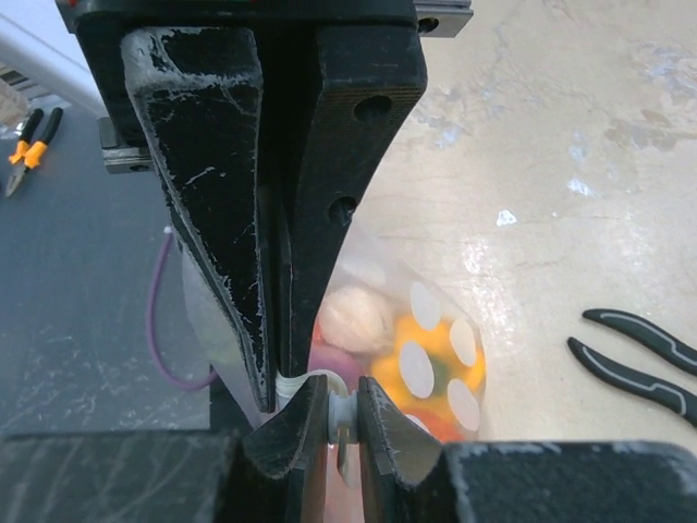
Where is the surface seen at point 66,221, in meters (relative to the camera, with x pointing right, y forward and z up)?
(-0.349, 0.583, 0.049)

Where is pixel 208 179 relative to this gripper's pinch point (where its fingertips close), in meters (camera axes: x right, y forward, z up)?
(-0.026, -0.050, 0.054)

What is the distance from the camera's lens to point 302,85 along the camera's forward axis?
0.090 meters

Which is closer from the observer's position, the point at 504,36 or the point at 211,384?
the point at 211,384

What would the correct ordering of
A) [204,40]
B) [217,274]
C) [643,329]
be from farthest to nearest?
[643,329] > [217,274] > [204,40]

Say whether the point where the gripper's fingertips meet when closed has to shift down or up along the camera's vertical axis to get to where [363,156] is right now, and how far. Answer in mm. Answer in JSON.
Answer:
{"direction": "up", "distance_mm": 61}

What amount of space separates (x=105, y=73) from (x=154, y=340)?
1.436 feet

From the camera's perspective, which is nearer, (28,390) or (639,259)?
(639,259)

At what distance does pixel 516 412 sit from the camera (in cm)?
37.0

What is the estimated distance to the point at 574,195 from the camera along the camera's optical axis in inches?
16.63

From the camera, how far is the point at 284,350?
0.142 metres

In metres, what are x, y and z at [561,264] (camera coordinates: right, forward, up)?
(0.182, 0.403, -0.002)

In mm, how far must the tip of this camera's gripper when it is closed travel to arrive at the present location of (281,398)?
23

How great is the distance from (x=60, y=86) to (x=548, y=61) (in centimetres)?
44.3

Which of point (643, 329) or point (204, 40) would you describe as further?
point (643, 329)

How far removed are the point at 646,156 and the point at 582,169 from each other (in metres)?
0.054

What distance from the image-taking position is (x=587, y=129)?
0.443m

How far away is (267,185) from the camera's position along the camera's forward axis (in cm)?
11.4

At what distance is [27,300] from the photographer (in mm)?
553

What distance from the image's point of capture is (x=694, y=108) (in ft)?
1.382

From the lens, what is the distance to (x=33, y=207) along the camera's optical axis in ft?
2.001

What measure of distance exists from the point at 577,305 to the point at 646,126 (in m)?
0.184

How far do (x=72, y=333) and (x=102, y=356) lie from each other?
0.182 ft

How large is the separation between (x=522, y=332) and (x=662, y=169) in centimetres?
19.2

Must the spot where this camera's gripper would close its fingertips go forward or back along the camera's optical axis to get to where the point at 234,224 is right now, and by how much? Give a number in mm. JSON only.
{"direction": "back", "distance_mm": 38}

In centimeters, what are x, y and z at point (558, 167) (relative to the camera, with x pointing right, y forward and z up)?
(19.4, 43.7, 8.7)

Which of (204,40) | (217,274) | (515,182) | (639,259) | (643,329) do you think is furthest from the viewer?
(515,182)
